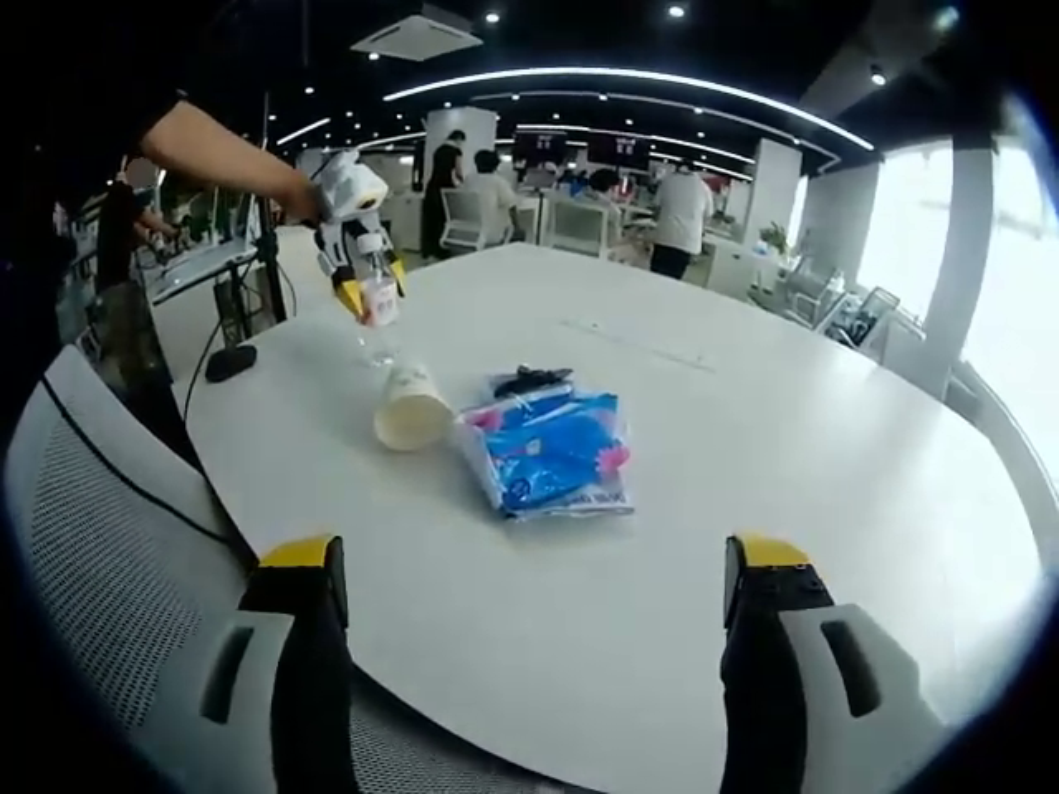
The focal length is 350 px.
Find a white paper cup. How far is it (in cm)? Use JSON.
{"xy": [411, 411], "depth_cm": 30.6}
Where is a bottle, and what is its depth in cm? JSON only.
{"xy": [379, 306], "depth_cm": 39.5}
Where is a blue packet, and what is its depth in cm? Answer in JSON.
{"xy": [546, 450], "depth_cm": 29.1}
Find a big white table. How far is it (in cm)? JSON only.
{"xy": [795, 416], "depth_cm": 44.0}
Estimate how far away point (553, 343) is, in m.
0.548
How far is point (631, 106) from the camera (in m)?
4.006
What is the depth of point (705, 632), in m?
0.190
